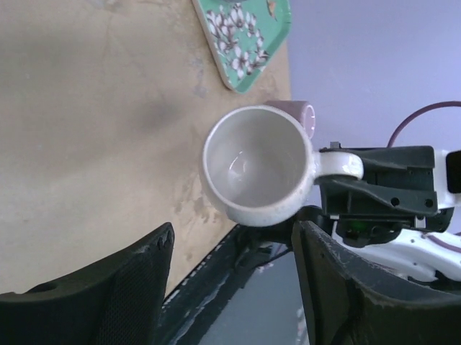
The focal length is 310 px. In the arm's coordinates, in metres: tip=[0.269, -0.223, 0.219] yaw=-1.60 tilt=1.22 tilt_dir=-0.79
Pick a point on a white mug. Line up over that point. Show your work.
White mug: at (263, 167)
Going straight down, the gripper lands at: (13, 195)
Offset right in the image ≈ 0.099 m
Offset up in the image ≈ 0.024 m
Image right, in the arm's axes = (cos(yaw), sin(yaw)) = (cos(-1.60), sin(-1.60)) = (-0.029, -1.000)
Image up, in the arm's axes = (-sin(yaw), cos(yaw)) = (1.000, -0.029)
Move = offset right × image right + offset up × image up = 0.099 × (-0.029, -1.000) + 0.024 × (1.000, -0.029) = (0.021, -0.100) m
Goal = tip + move = (0.269, -0.223) + (0.021, -0.100) = (0.290, -0.323) m
Distance to move = √(0.021² + (-0.100)²) = 0.102 m
Already lined up (within 0.02 m)? 0.102 ≥ 0.02, so no
